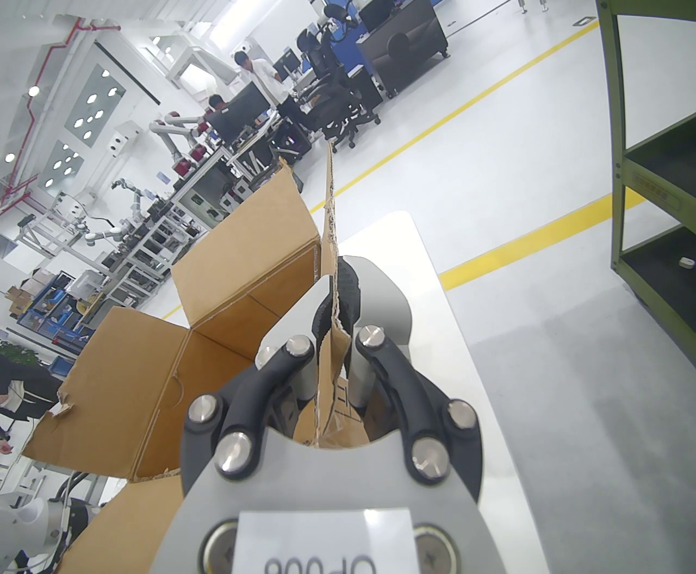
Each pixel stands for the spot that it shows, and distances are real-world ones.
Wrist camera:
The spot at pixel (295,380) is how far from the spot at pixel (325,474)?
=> 0.03 m
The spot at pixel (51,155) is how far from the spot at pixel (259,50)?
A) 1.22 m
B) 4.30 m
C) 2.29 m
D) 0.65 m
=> B)
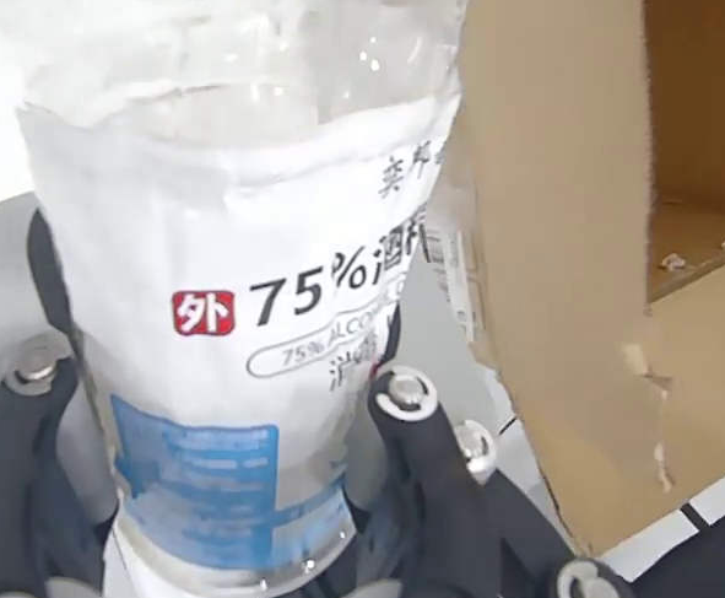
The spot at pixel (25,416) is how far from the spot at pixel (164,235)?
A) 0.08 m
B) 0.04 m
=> B)
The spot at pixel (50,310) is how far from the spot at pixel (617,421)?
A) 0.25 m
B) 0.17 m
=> A)
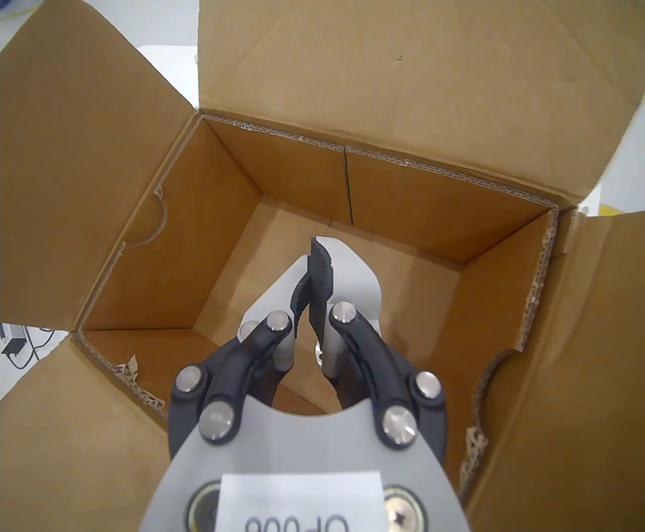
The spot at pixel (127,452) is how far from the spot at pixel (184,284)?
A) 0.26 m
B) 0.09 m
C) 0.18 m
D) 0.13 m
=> C)
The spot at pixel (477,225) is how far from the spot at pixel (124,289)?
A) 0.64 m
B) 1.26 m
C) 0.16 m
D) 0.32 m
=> D)
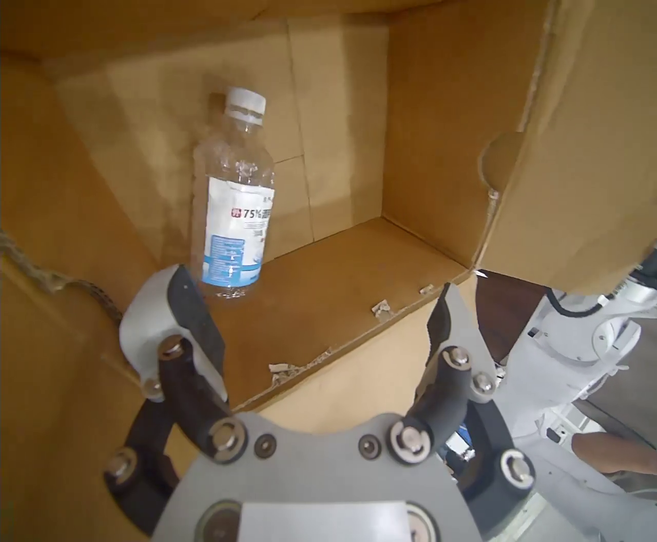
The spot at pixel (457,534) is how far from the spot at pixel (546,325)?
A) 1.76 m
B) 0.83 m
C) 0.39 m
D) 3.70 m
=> C)
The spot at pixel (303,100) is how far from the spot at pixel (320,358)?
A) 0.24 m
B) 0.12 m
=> A)
